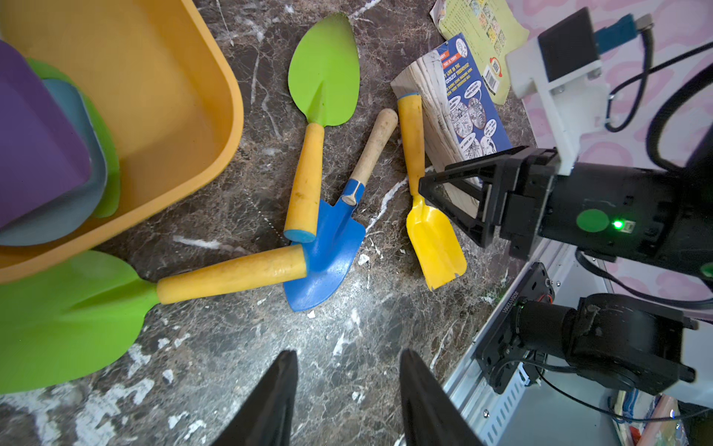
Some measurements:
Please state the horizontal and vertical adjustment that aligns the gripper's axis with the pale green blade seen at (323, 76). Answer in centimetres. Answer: It's 2.4 centimetres to the left and 9.6 centimetres up in the gripper's frame.
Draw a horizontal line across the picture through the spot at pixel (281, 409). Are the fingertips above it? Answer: Yes.
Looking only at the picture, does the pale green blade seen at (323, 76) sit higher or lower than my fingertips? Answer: The pale green blade seen at (323, 76) is higher in the picture.
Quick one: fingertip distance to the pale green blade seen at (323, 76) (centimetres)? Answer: My estimate: 23.5 centimetres.
